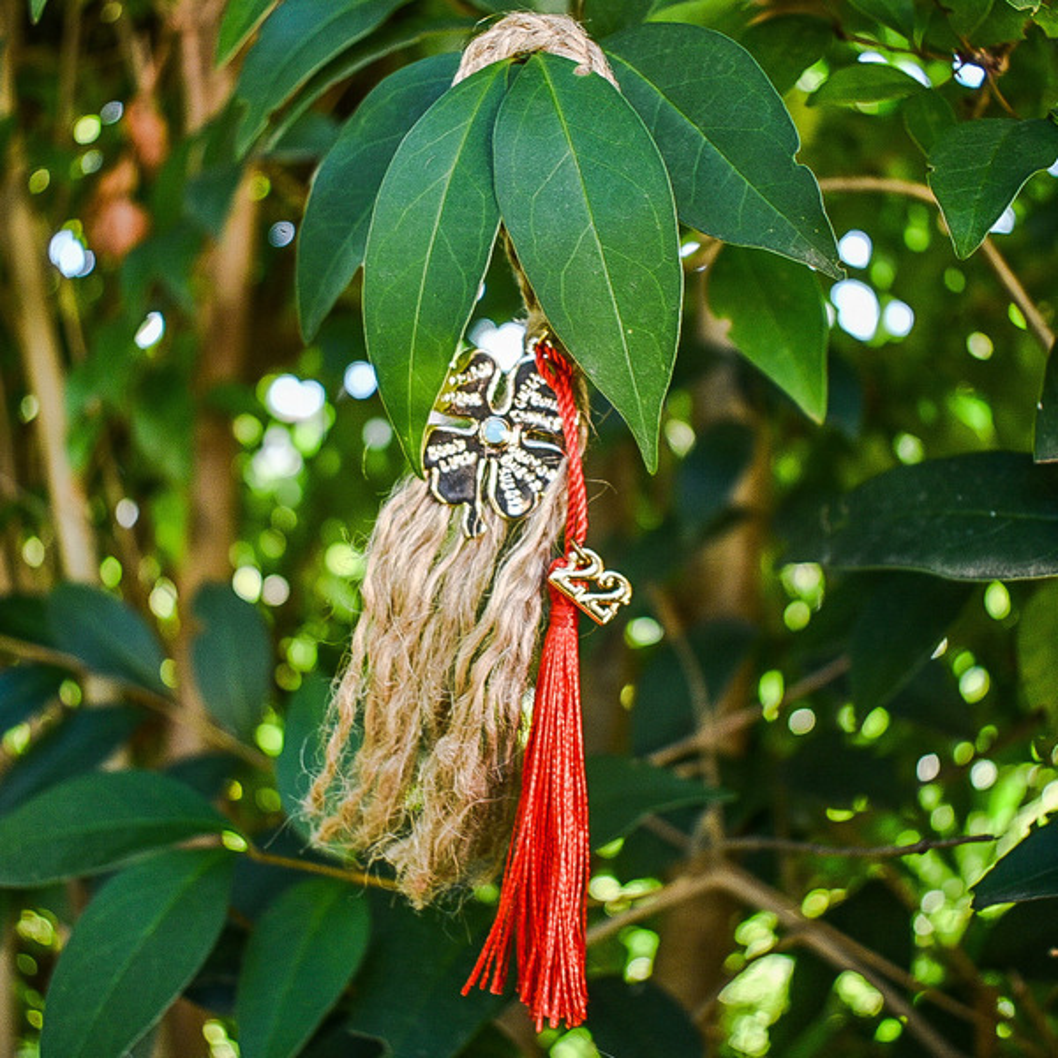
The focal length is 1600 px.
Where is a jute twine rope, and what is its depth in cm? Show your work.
Location: (531, 41)
Opposite edges: (468, 44), (602, 50)
Size in pixels = √((602 − 468)² + (50 − 44)²) = 134 px
Actual size ≈ 2.6 cm
Depth = focal length × actual size ÷ size in pixels = 1600 × 2.6 ÷ 134 = 31.0 cm
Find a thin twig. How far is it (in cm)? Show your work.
Location: (850, 849)
Opposite edges: (723, 845), (995, 838)
Size in pixels = √((995 − 723)² + (845 − 838)²) = 272 px
Actual size ≈ 6.5 cm
Depth = focal length × actual size ÷ size in pixels = 1600 × 6.5 ÷ 272 = 38.2 cm
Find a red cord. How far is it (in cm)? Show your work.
Location: (552, 794)
Opposite edges: (536, 1027), (568, 365)
Size in pixels = √((568 − 536)² + (1027 − 365)²) = 663 px
Actual size ≈ 13.1 cm
Depth = focal length × actual size ÷ size in pixels = 1600 × 13.1 ÷ 663 = 31.6 cm
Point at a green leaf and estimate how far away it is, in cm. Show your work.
Location: (595, 233)
Opposite edges: (542, 53), (655, 466)
Size in pixels = √((655 − 542)² + (466 − 53)²) = 428 px
Actual size ≈ 7.6 cm
Depth = focal length × actual size ÷ size in pixels = 1600 × 7.6 ÷ 428 = 28.4 cm
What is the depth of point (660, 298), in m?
0.28
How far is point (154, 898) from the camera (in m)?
0.38
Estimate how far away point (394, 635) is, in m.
0.32
